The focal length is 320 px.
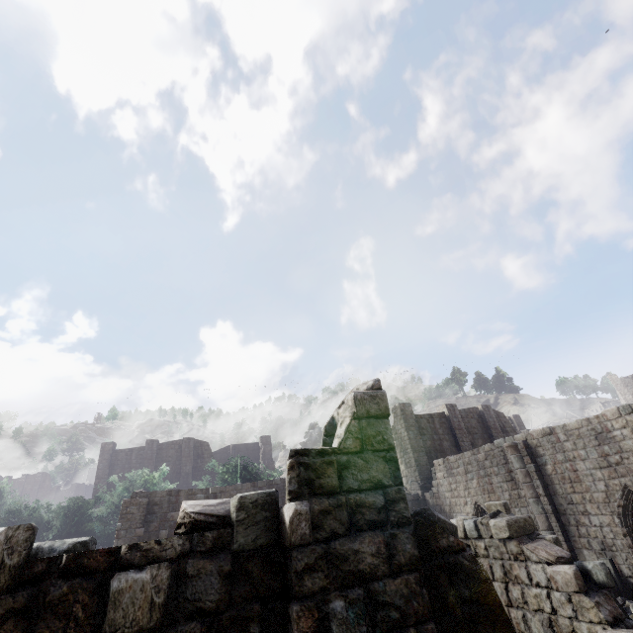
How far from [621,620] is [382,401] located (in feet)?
20.5

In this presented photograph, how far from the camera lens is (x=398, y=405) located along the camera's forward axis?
89.5 ft

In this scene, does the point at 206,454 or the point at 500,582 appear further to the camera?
the point at 206,454

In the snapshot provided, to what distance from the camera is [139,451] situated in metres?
38.8

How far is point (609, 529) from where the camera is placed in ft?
42.7

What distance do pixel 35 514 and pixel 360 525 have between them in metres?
38.1

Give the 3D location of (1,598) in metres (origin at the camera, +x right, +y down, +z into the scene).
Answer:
(-2.26, 2.03, 2.27)

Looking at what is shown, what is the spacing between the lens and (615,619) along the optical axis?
5.40 metres

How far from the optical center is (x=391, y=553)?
3.02 m

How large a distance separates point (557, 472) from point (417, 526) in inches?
643

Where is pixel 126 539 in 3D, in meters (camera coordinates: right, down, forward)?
(-10.19, 11.94, 16.94)

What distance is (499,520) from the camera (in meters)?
7.18

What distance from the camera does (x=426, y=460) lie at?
2527 cm

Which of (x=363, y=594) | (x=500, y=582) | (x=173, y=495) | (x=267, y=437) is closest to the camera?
(x=363, y=594)

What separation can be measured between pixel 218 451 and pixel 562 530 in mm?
44639

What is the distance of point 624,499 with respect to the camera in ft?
41.6

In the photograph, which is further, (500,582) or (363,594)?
(500,582)

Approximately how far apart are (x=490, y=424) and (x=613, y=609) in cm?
2679

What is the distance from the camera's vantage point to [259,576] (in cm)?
284

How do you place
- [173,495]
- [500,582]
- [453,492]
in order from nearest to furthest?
1. [500,582]
2. [173,495]
3. [453,492]

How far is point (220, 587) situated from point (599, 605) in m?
6.96

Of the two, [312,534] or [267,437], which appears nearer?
[312,534]

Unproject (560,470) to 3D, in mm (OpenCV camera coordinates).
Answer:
(11537, 7278, 14977)
